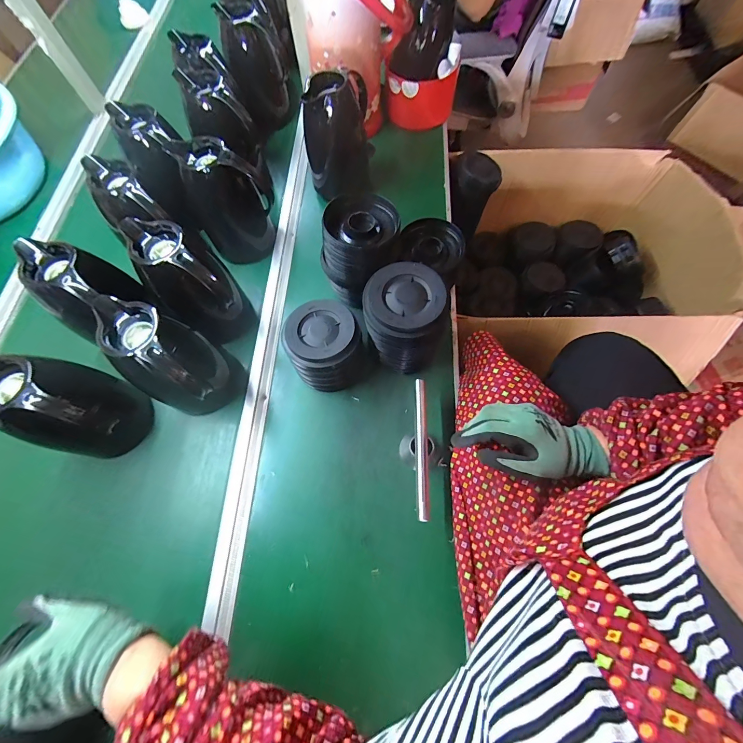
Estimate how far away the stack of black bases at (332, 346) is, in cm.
55.4
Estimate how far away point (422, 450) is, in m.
0.48
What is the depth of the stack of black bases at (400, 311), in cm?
53.4
